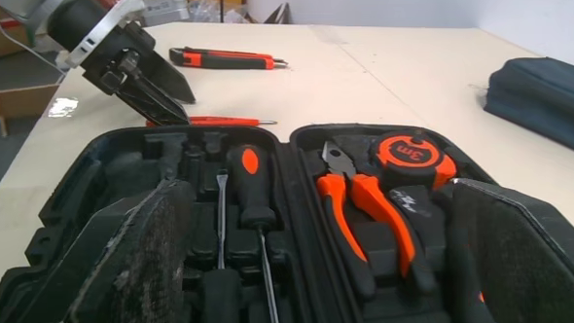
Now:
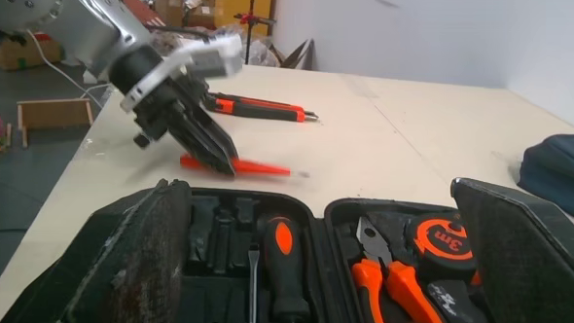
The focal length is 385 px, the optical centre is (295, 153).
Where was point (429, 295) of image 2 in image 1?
[390, 198]
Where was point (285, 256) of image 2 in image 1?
[251, 175]
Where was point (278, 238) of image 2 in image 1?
[244, 162]
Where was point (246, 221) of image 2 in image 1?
[214, 151]
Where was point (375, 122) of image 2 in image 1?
[344, 64]
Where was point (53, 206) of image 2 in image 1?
[25, 157]
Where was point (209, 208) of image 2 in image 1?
[178, 143]
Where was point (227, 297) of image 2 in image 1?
[197, 214]
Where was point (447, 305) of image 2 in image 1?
[407, 205]
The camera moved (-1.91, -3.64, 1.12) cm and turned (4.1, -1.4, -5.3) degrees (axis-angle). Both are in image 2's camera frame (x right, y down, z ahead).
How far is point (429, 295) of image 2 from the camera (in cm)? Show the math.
In image 1: (390, 198)
Lens distortion: small
Corrected for the turn = (390, 198) rotated by (-4.1, 1.4, 5.3) degrees = (395, 236)
Parallax in y = 236 − 295 = -59 px
Pixels from centre = 236 − 153 = 83 px
Depth = (focal length × move down − pixels from centre × move ahead) ÷ parallax = (385 × (-3.64) − 83 × 1.12) ÷ (-59) = (-1401.4 − 92.96) ÷ (-59) = -1494.36 ÷ (-59) = 25.3 cm
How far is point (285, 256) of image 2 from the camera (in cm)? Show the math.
In image 1: (251, 175)
Lens distortion: small
Corrected for the turn = (251, 175) rotated by (-4.1, 1.4, 5.3) degrees = (257, 199)
Parallax in y = 199 − 256 = -57 px
Pixels from centre = 199 − 153 = 46 px
Depth = (focal length × move down − pixels from centre × move ahead) ÷ parallax = (385 × (-3.64) − 46 × 1.12) ÷ (-57) = (-1401.4 − 51.52) ÷ (-57) = -1452.92 ÷ (-57) = 25.5 cm
